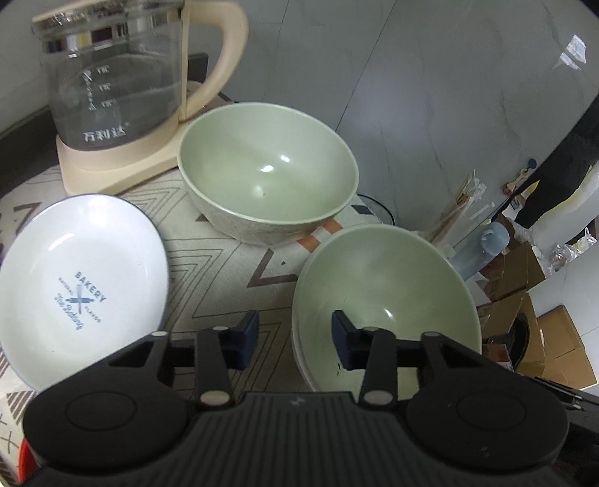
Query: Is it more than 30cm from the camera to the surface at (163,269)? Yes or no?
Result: No
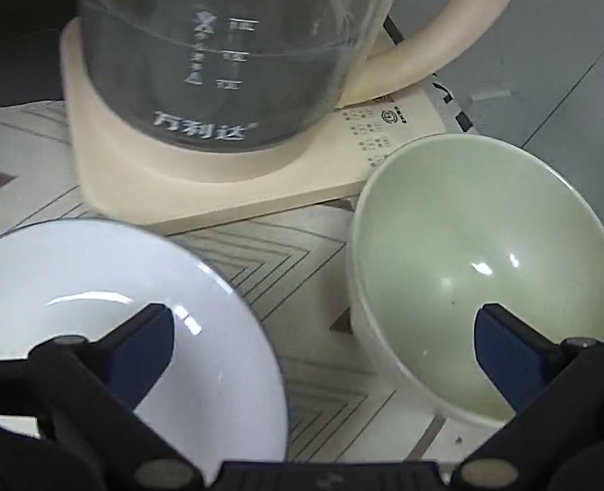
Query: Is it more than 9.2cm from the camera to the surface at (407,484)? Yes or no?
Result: No
